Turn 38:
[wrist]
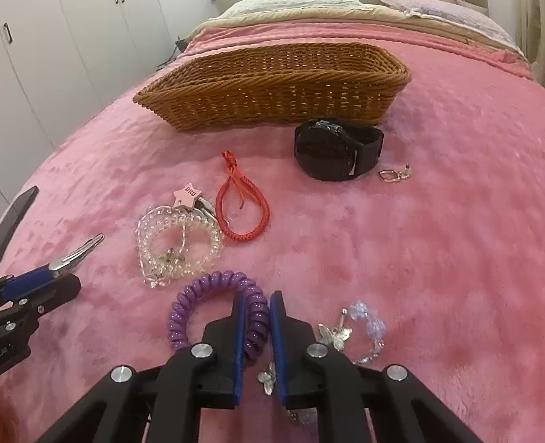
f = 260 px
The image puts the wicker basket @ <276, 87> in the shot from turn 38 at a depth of 20 centimetres.
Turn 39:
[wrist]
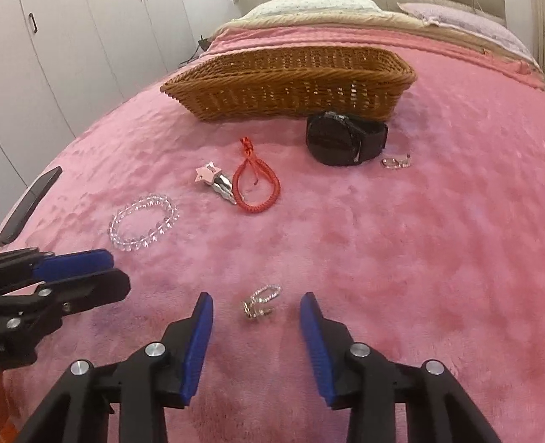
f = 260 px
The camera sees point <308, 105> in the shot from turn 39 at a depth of 25 centimetres.
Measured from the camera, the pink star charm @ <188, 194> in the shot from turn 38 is 18 centimetres away.
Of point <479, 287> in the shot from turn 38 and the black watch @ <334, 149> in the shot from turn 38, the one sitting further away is the black watch @ <334, 149> in the shot from turn 38.
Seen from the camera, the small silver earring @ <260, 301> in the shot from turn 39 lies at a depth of 13 centimetres.
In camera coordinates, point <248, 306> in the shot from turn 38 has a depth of 12 centimetres.
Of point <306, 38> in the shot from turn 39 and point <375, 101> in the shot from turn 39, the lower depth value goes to point <375, 101> in the shot from turn 39.
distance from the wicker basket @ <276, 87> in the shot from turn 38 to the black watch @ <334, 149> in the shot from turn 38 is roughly 8 centimetres
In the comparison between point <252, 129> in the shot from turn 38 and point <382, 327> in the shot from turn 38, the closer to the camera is point <382, 327> in the shot from turn 38.
